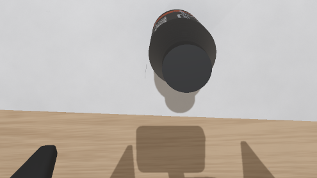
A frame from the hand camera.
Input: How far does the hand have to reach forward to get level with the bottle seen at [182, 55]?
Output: 0.095 metres
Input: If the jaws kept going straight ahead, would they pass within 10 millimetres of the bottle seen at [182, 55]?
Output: no
